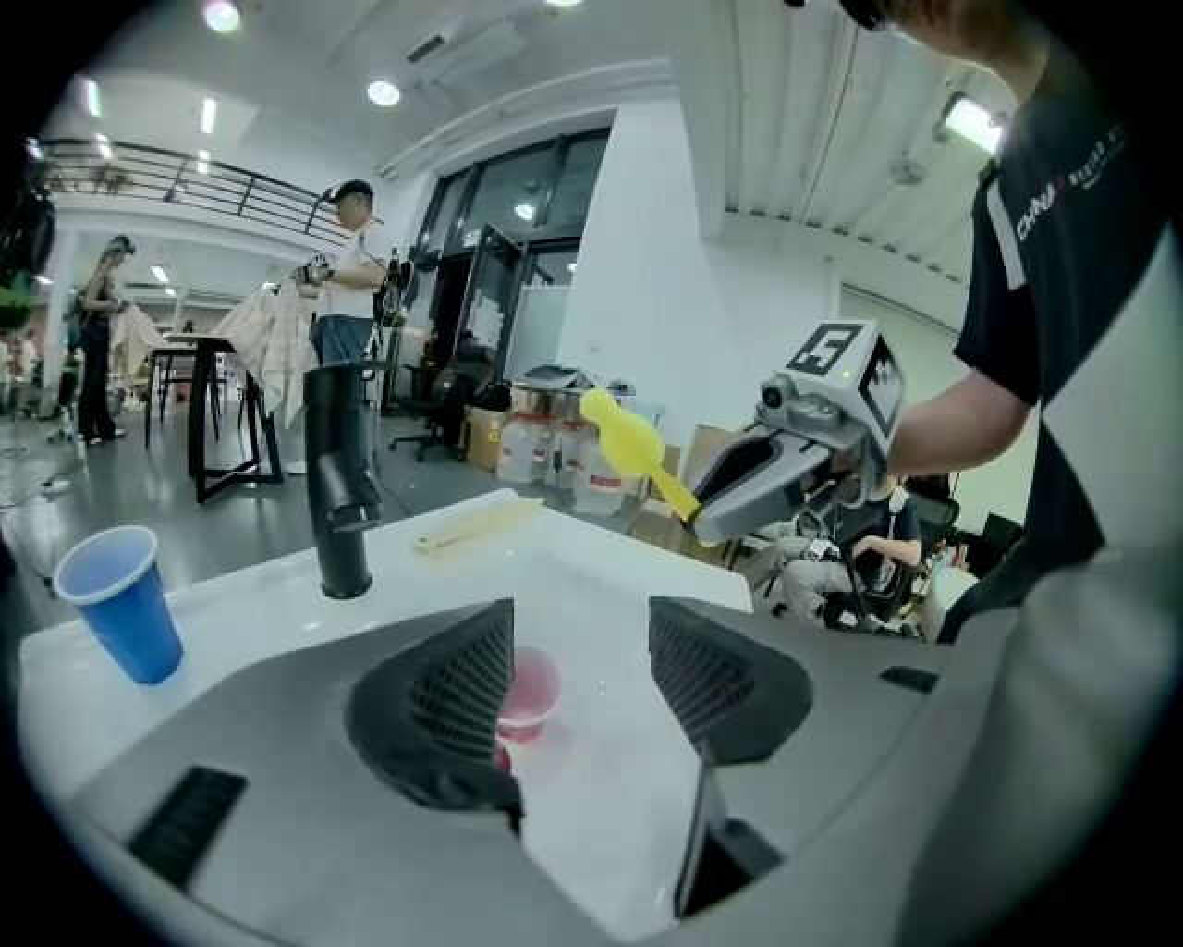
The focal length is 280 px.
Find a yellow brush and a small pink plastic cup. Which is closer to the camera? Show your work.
Yellow brush: pixel (631, 442), depth ~ 14.7 cm
Small pink plastic cup: pixel (536, 688), depth ~ 16.8 cm
Compare the depths: 14.7 < 16.8
Closer: yellow brush
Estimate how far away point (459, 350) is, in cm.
258.7
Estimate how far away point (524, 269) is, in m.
2.975
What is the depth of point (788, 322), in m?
1.842
